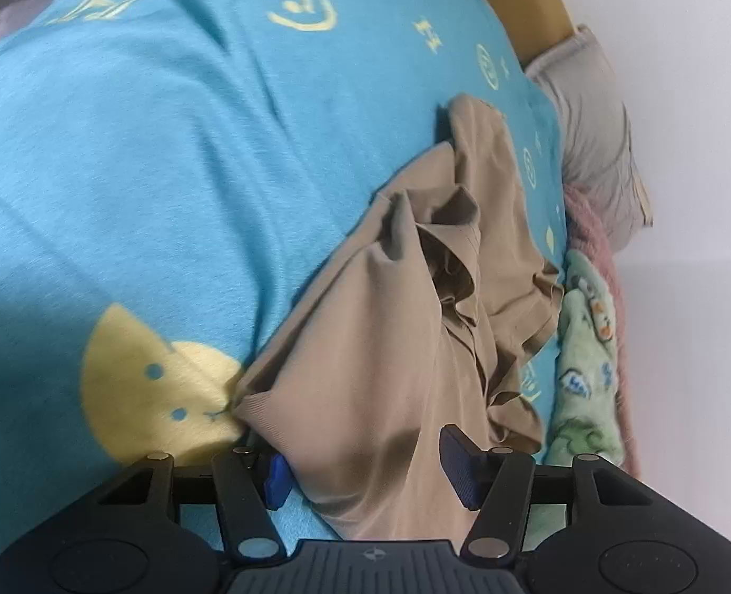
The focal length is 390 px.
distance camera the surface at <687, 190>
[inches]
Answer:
approximately 37.8 in
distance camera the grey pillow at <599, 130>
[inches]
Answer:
approximately 32.8 in
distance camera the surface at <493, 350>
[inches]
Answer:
approximately 11.0 in
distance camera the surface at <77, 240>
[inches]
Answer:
approximately 3.7 in
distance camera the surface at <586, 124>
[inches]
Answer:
approximately 32.3 in
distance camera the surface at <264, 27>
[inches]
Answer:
approximately 6.3 in
